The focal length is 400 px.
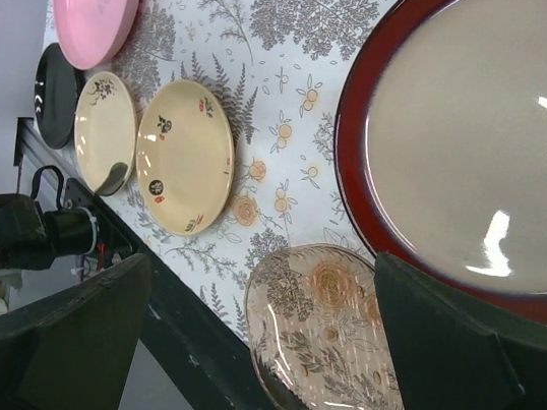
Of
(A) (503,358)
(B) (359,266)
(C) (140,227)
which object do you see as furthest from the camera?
(C) (140,227)

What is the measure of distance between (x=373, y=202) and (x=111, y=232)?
374 millimetres

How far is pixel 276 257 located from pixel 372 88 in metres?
0.154

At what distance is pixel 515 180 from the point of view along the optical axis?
0.225 meters

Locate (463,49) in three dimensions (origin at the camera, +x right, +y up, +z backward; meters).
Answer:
(0.112, 0.092, -0.237)

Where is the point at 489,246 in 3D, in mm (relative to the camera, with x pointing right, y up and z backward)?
(127, -25, -236)

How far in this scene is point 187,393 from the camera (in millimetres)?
437

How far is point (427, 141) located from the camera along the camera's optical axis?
253mm

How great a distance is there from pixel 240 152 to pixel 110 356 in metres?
0.269

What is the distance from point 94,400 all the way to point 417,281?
0.091m

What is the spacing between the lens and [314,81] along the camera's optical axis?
0.306m

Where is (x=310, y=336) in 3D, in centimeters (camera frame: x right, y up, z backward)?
(3.0, -10.7, -32.3)

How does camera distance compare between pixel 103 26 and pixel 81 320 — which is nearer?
pixel 81 320

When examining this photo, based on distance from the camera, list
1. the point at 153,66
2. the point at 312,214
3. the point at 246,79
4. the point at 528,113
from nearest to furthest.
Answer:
1. the point at 528,113
2. the point at 312,214
3. the point at 246,79
4. the point at 153,66

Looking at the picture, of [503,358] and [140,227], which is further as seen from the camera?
[140,227]

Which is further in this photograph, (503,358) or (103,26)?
(103,26)

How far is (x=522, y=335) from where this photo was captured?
0.243ft

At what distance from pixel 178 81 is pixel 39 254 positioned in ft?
0.874

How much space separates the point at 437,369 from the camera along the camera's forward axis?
9.5 cm

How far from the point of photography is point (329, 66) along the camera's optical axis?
0.297 meters

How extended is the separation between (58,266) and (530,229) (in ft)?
2.176

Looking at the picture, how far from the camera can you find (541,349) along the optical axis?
61mm

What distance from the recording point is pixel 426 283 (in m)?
0.110
